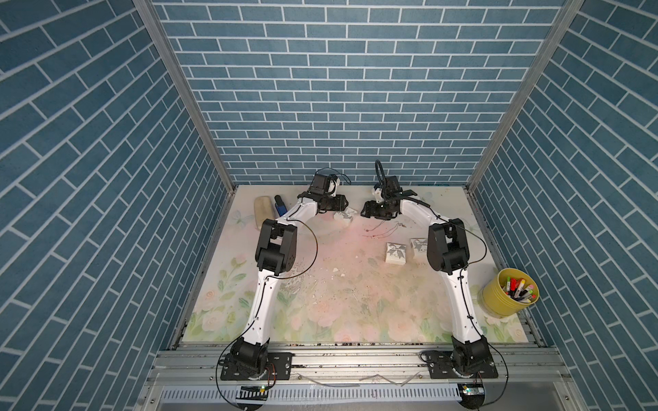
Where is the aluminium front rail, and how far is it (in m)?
(326, 377), 0.745 m
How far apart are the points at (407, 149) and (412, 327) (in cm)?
71.9
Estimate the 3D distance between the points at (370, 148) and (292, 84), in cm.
40.6
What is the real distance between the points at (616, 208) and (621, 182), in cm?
6.5
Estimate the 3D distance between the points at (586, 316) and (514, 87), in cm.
76.6
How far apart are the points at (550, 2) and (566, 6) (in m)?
0.043
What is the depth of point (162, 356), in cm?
78.1
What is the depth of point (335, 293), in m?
0.899
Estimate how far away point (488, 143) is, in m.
1.091
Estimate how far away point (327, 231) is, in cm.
104.0
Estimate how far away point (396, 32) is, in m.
0.768
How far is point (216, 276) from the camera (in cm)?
94.5
